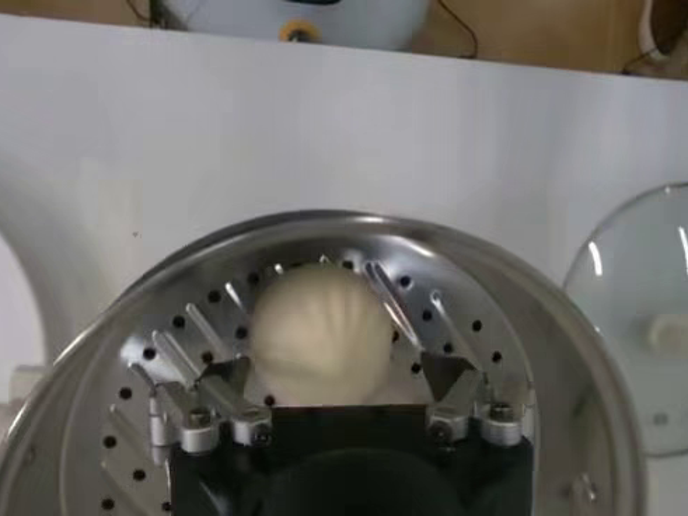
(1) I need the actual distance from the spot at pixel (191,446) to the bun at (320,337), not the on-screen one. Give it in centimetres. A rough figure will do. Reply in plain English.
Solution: 8 cm or so.
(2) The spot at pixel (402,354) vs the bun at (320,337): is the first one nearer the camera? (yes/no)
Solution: No.
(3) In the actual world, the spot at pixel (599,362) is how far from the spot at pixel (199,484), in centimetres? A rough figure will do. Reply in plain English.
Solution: Around 19 cm.
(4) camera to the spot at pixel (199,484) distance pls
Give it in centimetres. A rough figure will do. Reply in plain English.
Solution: Around 13 cm.
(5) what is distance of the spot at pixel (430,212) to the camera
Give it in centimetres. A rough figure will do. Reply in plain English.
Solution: Around 43 cm.
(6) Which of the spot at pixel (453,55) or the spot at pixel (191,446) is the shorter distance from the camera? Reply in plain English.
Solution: That would be the spot at pixel (191,446).
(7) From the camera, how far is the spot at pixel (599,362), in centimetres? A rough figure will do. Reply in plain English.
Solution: Looks like 22 cm.
